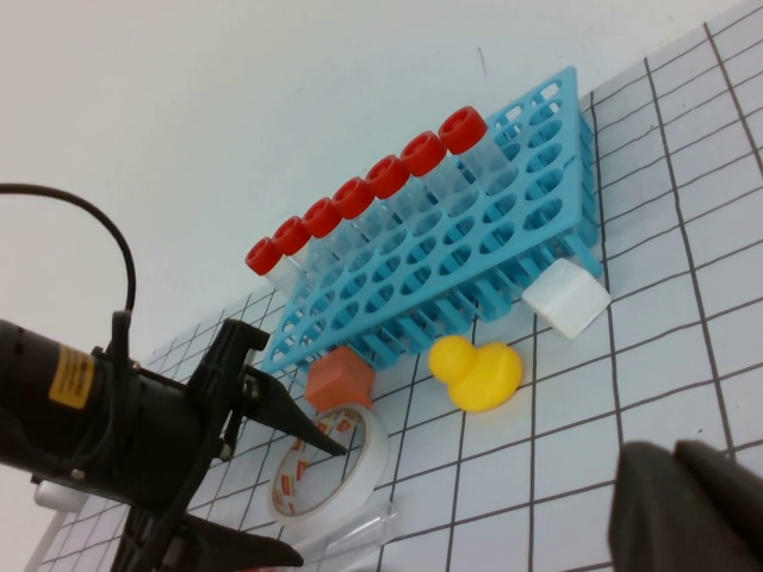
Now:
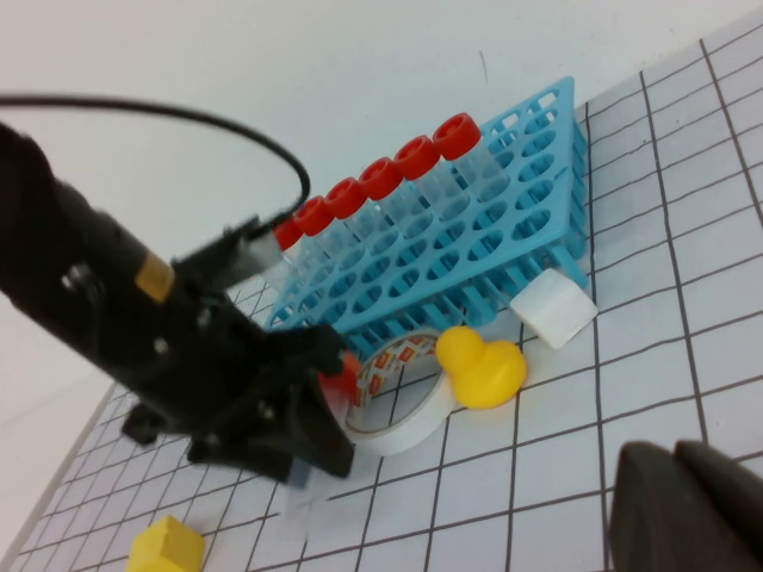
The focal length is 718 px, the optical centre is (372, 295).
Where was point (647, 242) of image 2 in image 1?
[659, 227]
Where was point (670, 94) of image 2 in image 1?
[675, 78]
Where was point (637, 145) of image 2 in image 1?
[644, 131]
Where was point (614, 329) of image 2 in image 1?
[629, 316]
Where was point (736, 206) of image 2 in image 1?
[747, 188]
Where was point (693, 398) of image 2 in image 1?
[711, 382]
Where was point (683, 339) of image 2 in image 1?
[699, 323]
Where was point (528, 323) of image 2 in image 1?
[542, 314]
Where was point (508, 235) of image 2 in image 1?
[519, 226]
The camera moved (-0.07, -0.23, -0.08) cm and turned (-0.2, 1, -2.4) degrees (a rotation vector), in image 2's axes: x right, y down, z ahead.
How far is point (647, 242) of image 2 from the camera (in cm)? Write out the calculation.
Match in image 1: (659, 227)
Lens distortion: small
Without the rotation = (659, 227) rotated by (0.2, -1, 2.4) degrees = (647, 237)
Disparity in y = 237 - 242 = -5 px, too small to triangulate
Estimated depth: about 41.6 cm
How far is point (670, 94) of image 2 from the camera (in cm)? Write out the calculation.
Match in image 1: (675, 78)
Lens distortion: small
Without the rotation = (675, 78) rotated by (0.2, -1, 2.4) degrees = (669, 89)
Disparity in y = 89 - 94 = -5 px, too small to triangulate
Estimated depth: about 50.9 cm
